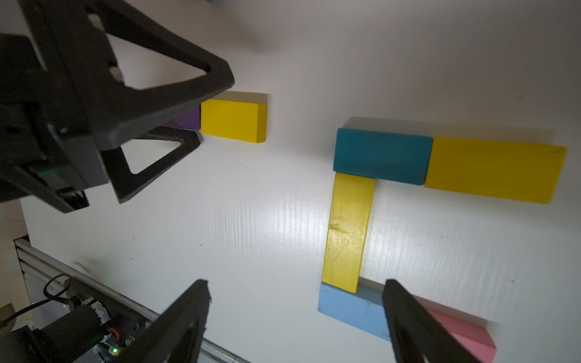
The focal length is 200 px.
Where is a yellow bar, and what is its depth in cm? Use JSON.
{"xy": [346, 232], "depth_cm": 15.9}
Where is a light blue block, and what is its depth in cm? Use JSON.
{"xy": [349, 307], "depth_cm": 16.5}
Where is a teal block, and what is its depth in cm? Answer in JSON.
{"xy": [380, 155], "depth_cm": 13.8}
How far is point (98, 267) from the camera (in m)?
0.32
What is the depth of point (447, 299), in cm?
15.1
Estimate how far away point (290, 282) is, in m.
0.20
